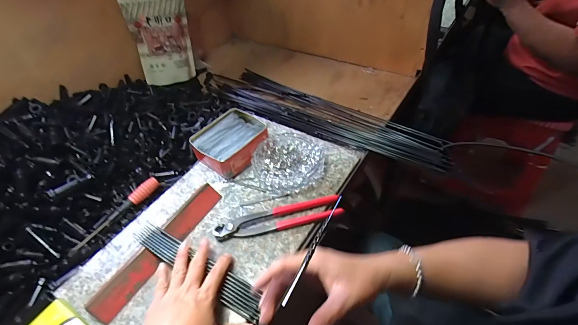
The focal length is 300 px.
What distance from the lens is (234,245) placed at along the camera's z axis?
1.499 feet

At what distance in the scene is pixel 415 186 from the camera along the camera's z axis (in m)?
1.294

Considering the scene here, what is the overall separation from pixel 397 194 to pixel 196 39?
100.6cm

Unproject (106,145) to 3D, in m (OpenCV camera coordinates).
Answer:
(-0.359, -0.033, 0.593)

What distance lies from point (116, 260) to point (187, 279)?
16.1cm

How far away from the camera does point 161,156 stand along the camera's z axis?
59.8cm

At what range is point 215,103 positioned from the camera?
2.366ft

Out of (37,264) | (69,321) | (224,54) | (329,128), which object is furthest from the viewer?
(224,54)

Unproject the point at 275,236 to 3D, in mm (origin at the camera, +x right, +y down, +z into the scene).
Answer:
(-20, 113, 461)

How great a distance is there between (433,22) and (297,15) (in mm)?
356

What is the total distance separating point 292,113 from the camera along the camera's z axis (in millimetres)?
658

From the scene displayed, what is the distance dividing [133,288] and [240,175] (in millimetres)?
237

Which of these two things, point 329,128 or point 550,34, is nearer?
point 329,128

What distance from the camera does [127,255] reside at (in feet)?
1.516

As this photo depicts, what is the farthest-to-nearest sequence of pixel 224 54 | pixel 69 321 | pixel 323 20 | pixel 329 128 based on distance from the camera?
pixel 224 54 → pixel 323 20 → pixel 329 128 → pixel 69 321

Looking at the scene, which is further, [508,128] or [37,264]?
[508,128]

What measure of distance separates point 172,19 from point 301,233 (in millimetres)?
617

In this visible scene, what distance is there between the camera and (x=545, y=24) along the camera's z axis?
0.881 metres

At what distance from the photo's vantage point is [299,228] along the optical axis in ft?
1.531

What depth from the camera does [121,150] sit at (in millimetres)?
600

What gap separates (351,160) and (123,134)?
462mm

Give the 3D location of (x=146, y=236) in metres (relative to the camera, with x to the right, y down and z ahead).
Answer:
(-0.211, 0.109, 0.446)

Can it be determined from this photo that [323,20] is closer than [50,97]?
No
